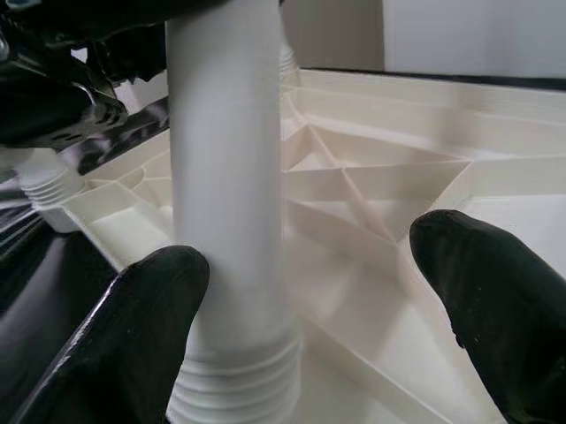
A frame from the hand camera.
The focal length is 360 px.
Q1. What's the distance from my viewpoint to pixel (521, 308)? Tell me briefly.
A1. 6.2 centimeters or so.

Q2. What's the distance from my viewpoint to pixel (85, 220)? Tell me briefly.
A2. 30.6 centimeters or so.

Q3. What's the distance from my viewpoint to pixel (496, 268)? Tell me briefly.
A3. 6.9 centimeters or so.

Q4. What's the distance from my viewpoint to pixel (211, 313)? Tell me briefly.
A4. 9.7 centimeters or so.

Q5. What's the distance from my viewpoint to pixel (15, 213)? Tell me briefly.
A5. 35.7 centimeters or so.

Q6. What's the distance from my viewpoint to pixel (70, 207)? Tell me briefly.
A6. 30.3 centimeters or so.

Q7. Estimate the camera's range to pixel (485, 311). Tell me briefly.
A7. Around 7.1 centimeters.

